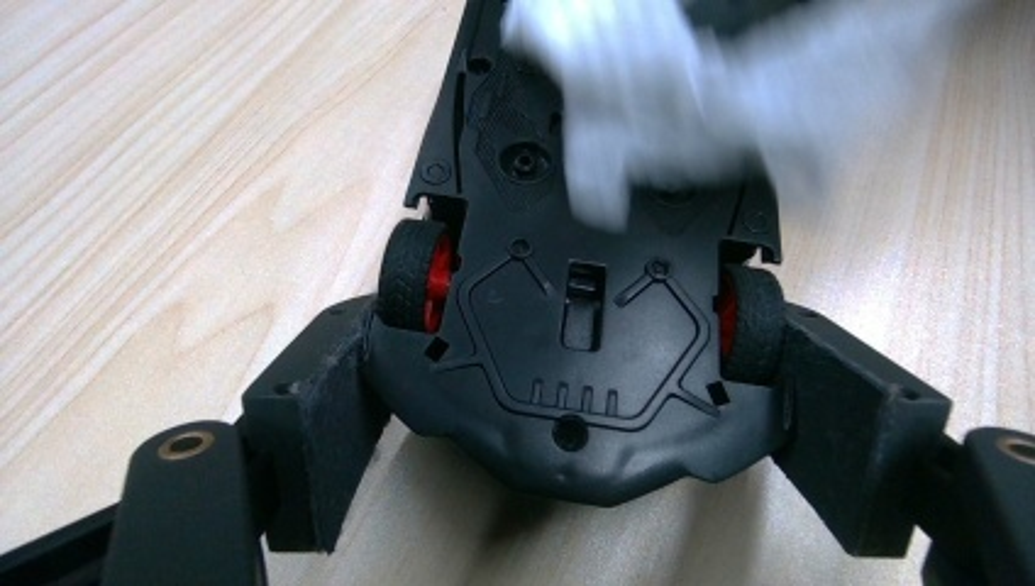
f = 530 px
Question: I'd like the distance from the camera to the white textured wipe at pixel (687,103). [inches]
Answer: Depth: 2.8 in.

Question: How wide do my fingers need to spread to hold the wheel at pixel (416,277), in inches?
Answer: That'd be about 0.4 in.

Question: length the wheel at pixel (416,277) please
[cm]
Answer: Approximately 1.7 cm.

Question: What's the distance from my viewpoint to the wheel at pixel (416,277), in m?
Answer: I'd say 0.078 m.

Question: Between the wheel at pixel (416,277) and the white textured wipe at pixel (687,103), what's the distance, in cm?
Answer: About 4.5 cm apart.

